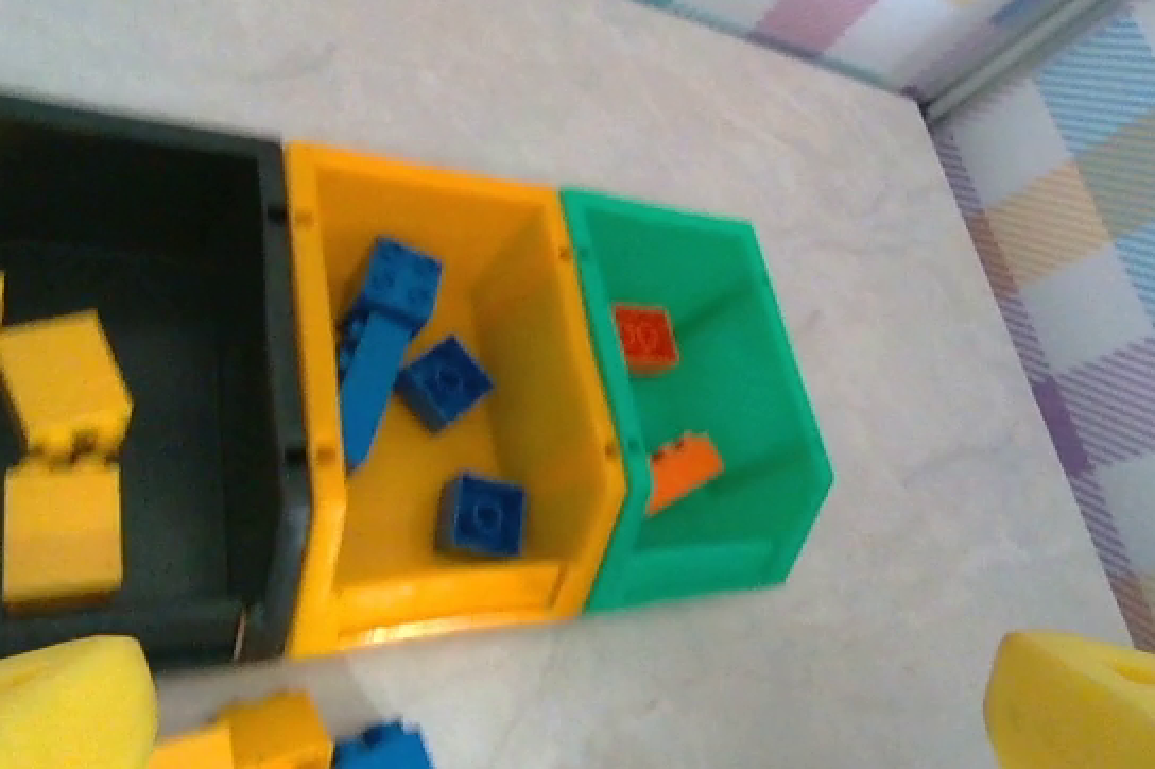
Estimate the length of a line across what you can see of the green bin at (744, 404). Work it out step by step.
True size ≈ 18.3 cm
Edge pixels: (690, 212), (712, 594)
Size in the image = √((712 - 690)² + (594 - 212)²) = 383 px
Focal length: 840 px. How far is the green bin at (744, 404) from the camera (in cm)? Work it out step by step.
Distance from the camera = focal length × true size / size in the image = 840 × 18.3 / 383 = 40.1 cm
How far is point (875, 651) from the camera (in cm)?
46.8
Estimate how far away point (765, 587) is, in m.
0.407
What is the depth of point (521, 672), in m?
0.355
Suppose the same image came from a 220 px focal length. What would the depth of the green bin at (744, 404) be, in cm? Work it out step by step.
Distance from the camera = focal length × true size / size in the image = 220 × 18.3 / 383 = 10.5 cm
